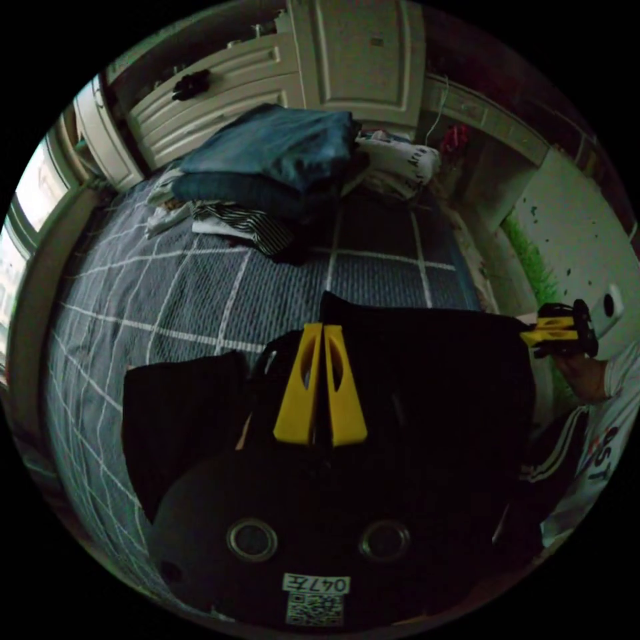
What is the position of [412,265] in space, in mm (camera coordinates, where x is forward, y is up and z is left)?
(411, 146, -211)

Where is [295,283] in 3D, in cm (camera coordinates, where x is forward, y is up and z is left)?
(40.6, 9.6, 6.4)

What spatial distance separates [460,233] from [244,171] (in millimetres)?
632

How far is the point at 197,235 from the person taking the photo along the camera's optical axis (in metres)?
0.50

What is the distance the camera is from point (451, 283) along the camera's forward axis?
390 mm

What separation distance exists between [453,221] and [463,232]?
0.05 m

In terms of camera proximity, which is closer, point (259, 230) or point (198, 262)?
point (259, 230)

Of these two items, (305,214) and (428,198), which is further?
(428,198)

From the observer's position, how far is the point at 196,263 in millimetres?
457

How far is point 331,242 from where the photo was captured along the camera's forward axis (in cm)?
44.4

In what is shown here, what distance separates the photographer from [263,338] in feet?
1.20

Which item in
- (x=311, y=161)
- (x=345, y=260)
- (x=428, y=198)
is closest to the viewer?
(x=311, y=161)

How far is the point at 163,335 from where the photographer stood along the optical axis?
15.02 inches

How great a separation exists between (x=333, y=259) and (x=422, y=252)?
23.6cm

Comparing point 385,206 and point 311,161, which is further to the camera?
point 385,206

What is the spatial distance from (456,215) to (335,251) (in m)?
0.52

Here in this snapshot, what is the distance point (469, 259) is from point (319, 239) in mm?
439

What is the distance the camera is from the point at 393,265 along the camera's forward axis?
413 mm

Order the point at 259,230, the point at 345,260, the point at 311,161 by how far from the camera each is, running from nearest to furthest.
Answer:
the point at 311,161, the point at 259,230, the point at 345,260

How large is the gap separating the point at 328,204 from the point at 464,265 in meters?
0.40

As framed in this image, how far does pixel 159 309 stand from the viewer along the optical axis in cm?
41.2

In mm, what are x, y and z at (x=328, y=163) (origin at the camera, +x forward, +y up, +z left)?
(225, 250, -6)

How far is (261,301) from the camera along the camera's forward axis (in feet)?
1.30
